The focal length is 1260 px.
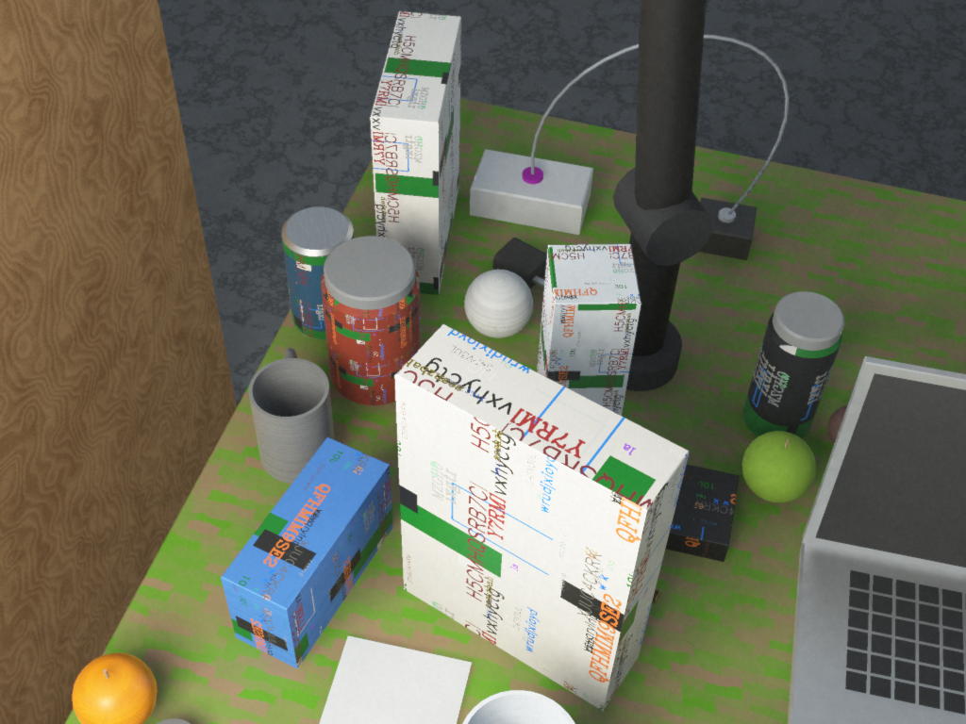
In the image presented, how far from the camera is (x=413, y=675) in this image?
3.296ft

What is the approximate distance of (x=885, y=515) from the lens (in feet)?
3.420

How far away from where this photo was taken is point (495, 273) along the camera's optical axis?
1.212m

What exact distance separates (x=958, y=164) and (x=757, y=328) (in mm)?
1559

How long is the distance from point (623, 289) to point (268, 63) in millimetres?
1972

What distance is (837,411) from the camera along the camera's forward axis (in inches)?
45.37

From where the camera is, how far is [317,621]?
1.009 m

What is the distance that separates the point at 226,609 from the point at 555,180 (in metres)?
0.573

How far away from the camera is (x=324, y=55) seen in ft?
9.157

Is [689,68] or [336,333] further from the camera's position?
[336,333]

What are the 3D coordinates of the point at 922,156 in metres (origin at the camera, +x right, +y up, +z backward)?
(0.908, 0.424, -2.615)

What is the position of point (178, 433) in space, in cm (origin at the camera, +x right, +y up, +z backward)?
(-45.9, -10.8, -190.9)

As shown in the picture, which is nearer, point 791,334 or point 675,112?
point 675,112

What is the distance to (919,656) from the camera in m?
1.016

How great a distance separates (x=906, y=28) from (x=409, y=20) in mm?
2043

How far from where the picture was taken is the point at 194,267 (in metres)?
1.824

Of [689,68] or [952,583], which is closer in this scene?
[689,68]
